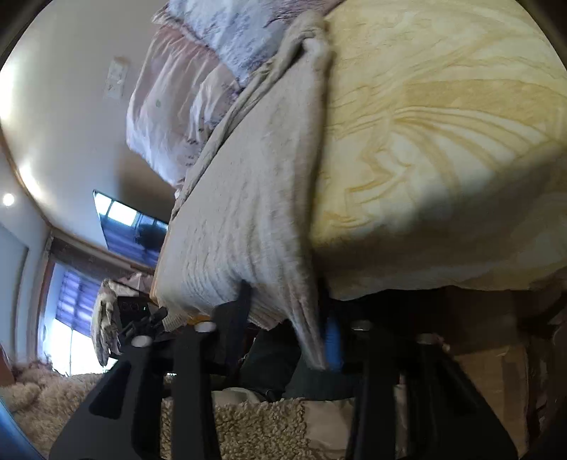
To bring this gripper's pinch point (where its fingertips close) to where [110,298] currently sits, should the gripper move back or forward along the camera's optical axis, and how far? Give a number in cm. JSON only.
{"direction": "forward", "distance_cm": 45.7}

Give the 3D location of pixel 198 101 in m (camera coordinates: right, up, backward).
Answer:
(-0.211, 0.323, -0.450)

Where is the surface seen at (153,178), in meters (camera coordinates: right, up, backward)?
(-0.644, 0.257, -0.931)

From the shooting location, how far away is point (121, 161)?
81.6cm

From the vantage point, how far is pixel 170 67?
1.255 ft

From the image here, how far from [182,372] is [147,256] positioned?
2.841 m

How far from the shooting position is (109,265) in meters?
2.042

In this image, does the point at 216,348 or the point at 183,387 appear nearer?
the point at 183,387

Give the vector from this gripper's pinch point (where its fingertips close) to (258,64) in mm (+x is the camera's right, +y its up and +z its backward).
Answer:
(-48, 361, -207)

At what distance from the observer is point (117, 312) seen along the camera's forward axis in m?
0.332

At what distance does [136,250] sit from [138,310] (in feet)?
7.868

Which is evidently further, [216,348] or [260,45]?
[260,45]

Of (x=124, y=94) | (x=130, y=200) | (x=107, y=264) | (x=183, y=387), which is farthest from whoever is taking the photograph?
(x=107, y=264)

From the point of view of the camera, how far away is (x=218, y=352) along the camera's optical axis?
6.6 cm

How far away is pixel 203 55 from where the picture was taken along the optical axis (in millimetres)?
373

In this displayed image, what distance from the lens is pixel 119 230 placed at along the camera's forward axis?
6.816 ft

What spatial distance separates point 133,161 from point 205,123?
2.013ft

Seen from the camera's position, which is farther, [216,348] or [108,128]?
[108,128]

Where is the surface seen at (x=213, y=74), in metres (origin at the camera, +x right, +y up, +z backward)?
(-0.166, 0.370, -0.405)

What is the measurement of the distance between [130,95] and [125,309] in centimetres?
72.9

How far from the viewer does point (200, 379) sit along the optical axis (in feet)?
0.160

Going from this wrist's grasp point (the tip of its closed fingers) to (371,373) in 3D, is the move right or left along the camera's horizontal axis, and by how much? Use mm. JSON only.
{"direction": "right", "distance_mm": 24}

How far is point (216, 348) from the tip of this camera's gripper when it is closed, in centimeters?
6.6

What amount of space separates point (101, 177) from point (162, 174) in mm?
642

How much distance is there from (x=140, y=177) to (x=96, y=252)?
192.7 centimetres

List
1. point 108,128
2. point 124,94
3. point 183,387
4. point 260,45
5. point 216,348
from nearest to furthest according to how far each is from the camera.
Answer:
point 183,387 < point 216,348 < point 260,45 < point 124,94 < point 108,128

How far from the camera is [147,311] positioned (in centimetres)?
39.6
